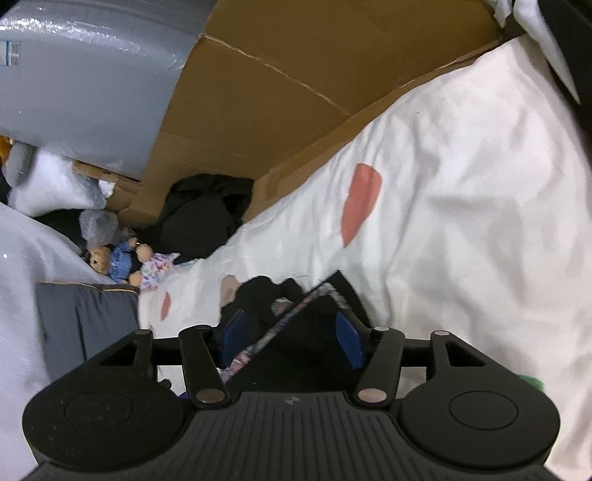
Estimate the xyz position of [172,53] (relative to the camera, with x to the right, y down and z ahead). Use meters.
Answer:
(-0.189, -0.309, 0.315)

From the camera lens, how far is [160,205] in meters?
0.705

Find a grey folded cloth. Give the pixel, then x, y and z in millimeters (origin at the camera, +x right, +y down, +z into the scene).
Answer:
(81,325), at (-670, 233, 654)

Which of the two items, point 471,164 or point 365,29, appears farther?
point 365,29

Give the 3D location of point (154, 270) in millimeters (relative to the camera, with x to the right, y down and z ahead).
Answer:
(-450, 59, 808)

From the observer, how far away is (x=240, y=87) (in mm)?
291

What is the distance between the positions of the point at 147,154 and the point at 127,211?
25.8 centimetres

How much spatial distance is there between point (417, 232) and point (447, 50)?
0.644 ft

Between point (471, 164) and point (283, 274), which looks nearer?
point (471, 164)

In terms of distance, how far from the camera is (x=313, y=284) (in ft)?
0.930

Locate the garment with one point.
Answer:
(307, 333)

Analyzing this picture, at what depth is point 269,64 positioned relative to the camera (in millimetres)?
252

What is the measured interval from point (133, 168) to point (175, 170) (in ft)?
0.549

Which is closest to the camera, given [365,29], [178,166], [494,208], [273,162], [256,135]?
[494,208]

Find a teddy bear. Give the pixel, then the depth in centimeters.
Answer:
(111,259), 81.3 centimeters

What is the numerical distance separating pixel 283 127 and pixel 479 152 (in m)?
0.278

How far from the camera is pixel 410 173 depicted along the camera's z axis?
20.5cm

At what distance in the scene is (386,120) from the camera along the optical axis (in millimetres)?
236

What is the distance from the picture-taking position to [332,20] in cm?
18.6

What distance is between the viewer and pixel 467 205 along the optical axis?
0.517 feet
